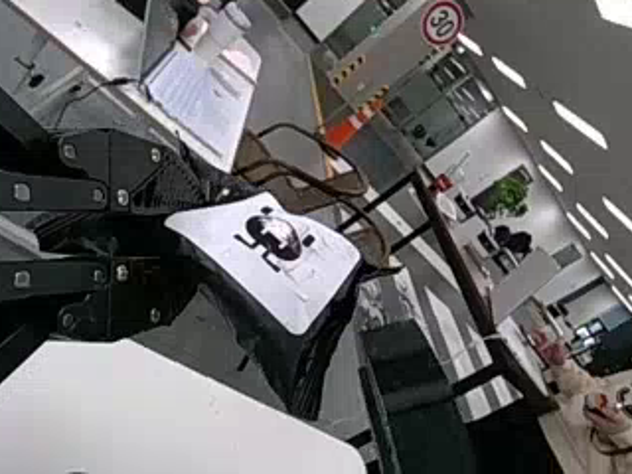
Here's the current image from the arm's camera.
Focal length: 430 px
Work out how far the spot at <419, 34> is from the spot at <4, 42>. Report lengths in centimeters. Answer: Approximately 695.2 centimeters
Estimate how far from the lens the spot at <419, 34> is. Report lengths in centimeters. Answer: Approximately 741.7 centimeters
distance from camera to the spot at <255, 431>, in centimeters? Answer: Approximately 57.1 centimeters
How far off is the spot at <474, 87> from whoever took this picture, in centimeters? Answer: Approximately 886.9 centimeters
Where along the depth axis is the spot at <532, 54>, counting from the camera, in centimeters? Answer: Approximately 561.8 centimeters
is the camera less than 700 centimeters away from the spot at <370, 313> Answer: Yes
